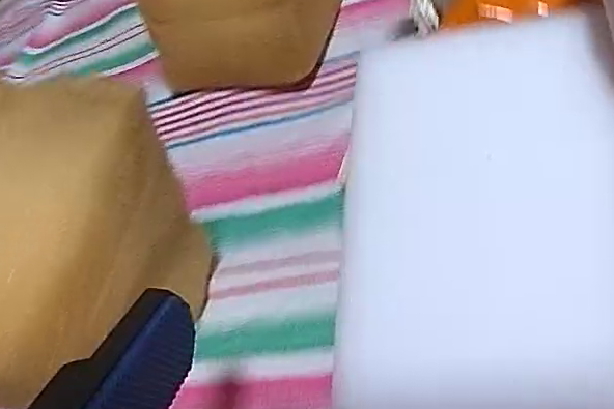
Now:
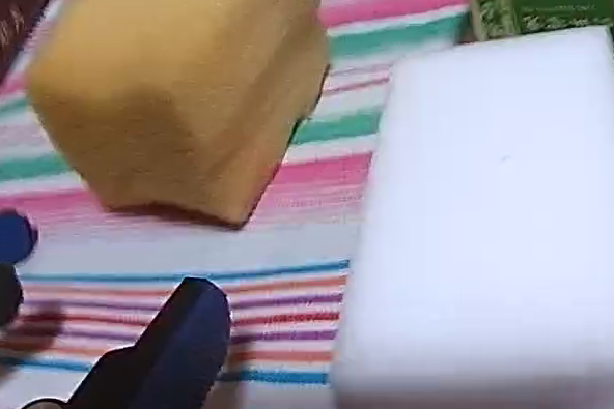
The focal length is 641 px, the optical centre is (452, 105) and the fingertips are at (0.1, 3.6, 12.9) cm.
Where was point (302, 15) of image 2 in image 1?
[167, 232]
